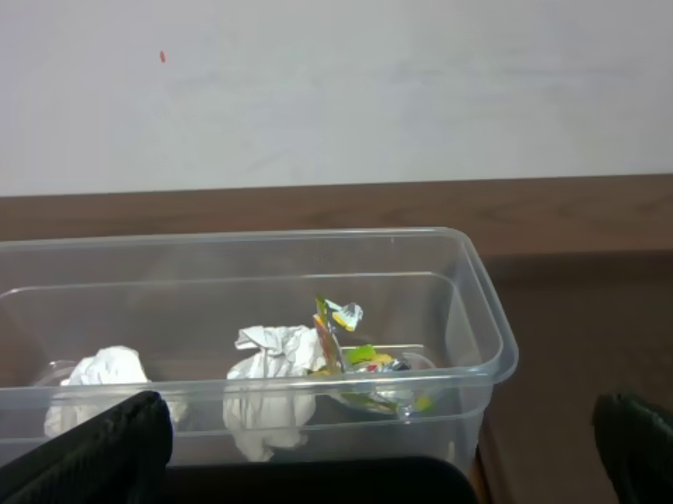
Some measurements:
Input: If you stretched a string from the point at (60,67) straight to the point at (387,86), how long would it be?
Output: ~386 mm
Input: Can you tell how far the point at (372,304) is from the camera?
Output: ~327 mm
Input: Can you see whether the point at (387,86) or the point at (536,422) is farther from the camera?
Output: the point at (387,86)
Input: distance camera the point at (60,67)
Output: ~565 mm
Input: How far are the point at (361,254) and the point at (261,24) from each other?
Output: ~362 mm
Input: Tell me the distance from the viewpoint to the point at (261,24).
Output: ~531 mm
